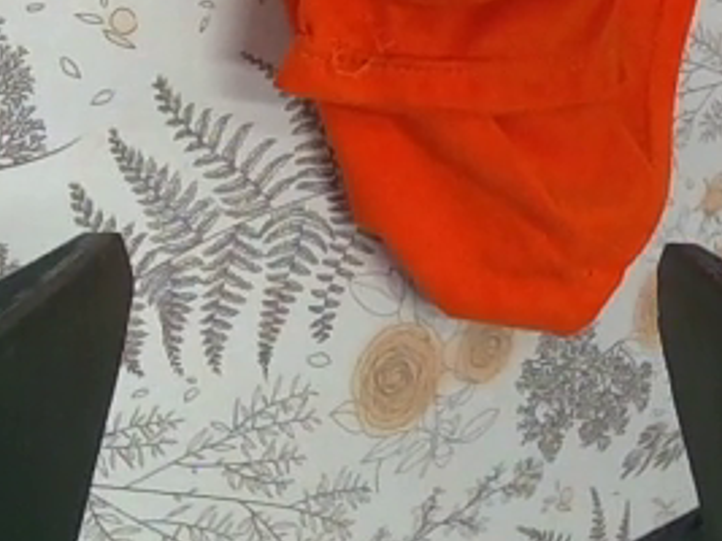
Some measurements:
[request] How much distance lies between the spot at pixel (653, 334) and the spot at pixel (252, 323), point to point?
A) 20.4 cm B) 13.8 cm
[reply] A)
[request] How much distance lies between the spot at pixel (439, 163) and the spot at pixel (339, 301), point to point?
A) 3.0 cm B) 5.7 cm
[reply] B)
[request] How much distance lies between the spot at pixel (496, 485) and the spot at pixel (87, 293), point to point?
A) 17.1 cm B) 55.8 cm C) 30.9 cm D) 100.8 cm
[reply] C)
